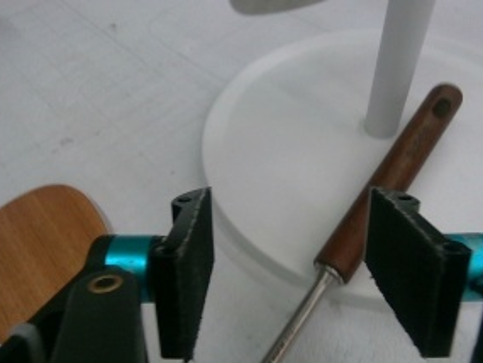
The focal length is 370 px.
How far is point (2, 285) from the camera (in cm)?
17.7
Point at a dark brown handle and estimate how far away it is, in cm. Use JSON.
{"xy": [341, 253], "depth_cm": 15.0}
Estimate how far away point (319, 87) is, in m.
0.238
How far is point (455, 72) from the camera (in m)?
0.234
